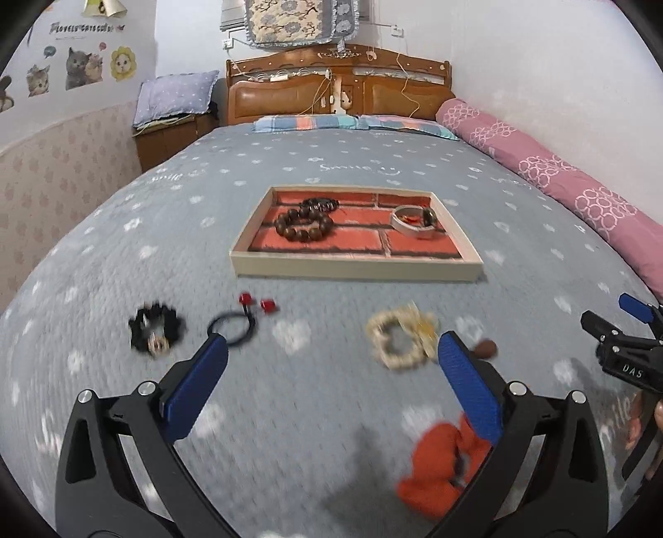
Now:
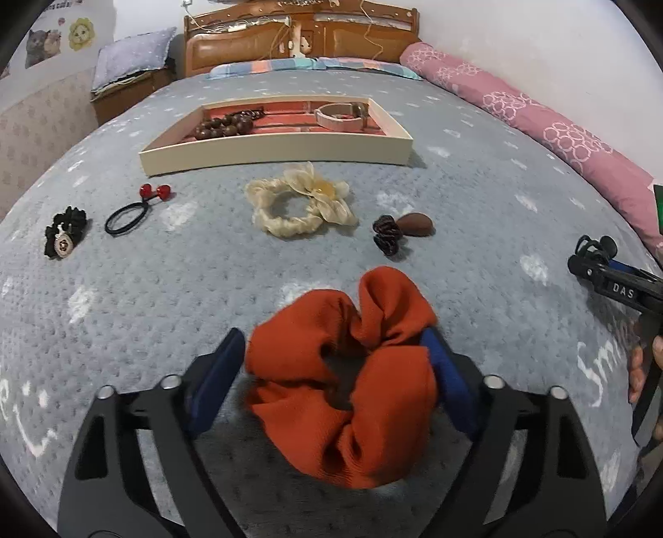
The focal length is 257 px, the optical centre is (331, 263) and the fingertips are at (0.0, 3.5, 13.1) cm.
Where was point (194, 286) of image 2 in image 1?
[333, 414]
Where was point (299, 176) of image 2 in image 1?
[409, 321]
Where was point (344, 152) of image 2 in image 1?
[426, 275]
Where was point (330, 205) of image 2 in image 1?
[431, 344]
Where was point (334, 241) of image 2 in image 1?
[433, 372]
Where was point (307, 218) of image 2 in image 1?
[415, 355]
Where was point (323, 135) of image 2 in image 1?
[411, 263]
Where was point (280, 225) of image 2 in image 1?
[397, 364]
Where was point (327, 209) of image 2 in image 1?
[430, 348]
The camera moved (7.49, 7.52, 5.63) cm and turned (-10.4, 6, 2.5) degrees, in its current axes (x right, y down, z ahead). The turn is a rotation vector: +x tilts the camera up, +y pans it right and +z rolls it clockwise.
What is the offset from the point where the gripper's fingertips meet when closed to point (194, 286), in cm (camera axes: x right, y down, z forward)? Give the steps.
In image 1: (333, 414)
Lens distortion: too large to triangulate
Estimated depth ≈ 15.0 cm
Right of the camera ≈ -9.0 cm
Down from the camera ≈ 1.5 cm
From the fingertips = (right, down, depth) − fingertips = (-9.0, 1.5, 15.0) − (0.0, 3.5, 13.1) = (-9.0, -2.0, 1.9) cm
Between the fingers? no
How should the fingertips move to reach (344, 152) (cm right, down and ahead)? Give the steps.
In image 1: (426, 275)
Lens distortion: too large to triangulate
Estimated depth ≈ 26.4 cm
Right of the camera ≈ 1.4 cm
Down from the camera ≈ -12.2 cm
From the fingertips = (right, down, depth) − fingertips = (1.4, -12.2, 26.4) − (0.0, 3.5, 13.1) = (1.4, -15.7, 13.3) cm
Between the fingers? no
